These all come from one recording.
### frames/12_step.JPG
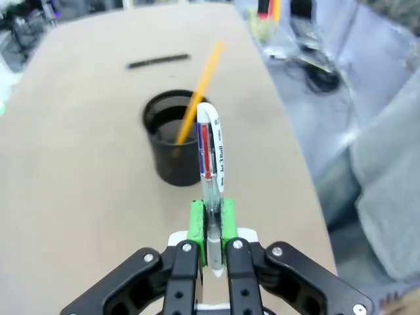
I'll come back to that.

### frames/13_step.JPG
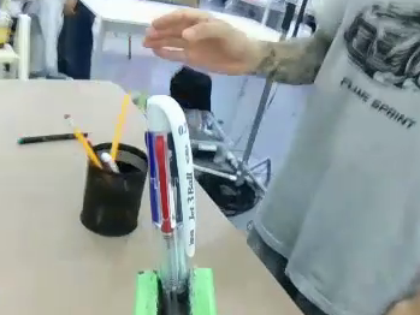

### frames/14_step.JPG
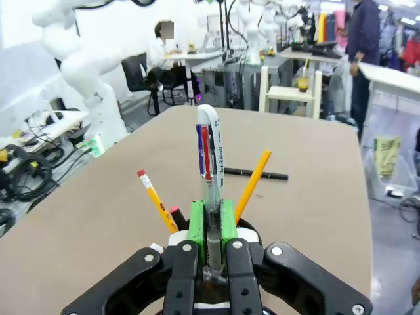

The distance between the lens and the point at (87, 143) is eighty centimetres.
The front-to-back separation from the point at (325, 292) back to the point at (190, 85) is two hundred twenty-three centimetres.
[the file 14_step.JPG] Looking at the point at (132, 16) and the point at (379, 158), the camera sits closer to the point at (379, 158).
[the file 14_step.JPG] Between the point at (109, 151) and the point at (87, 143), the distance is thirty centimetres.
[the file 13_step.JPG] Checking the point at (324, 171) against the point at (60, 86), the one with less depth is the point at (324, 171).
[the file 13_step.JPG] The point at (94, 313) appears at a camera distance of forty-four centimetres.
